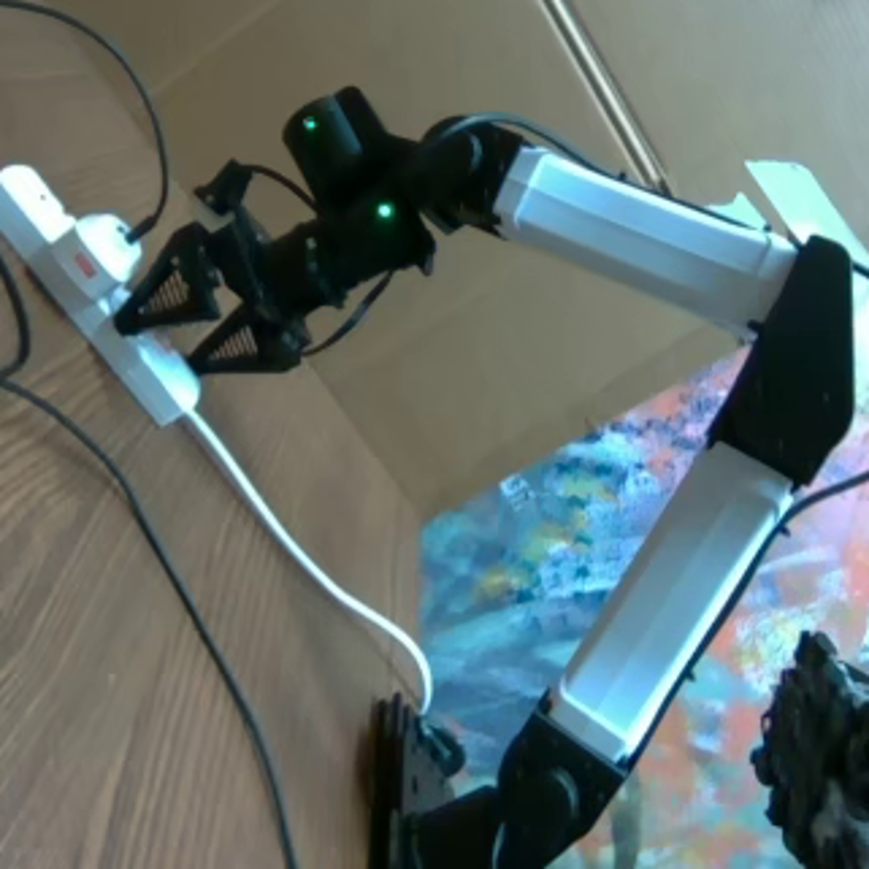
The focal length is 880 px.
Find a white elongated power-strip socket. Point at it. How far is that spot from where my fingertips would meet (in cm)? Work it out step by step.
Where the fingertips would meet: at (361, 695), depth ≈ 9.5 cm
White elongated power-strip socket: at (77, 250), depth ≈ 57.6 cm
Forward = object depth − fingertip depth = 57.6 − 9.5 = 48.1 cm
Right of the fingertips ≈ -19.2 cm
Down from the fingertips ≈ -12.1 cm
Distance = √(forward² + right² + down²) = √(48.1² + (-19.2)² + (-12.1)²) = 53.2 cm
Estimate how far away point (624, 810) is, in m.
1.27
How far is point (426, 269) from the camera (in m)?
0.62
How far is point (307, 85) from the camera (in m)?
0.94
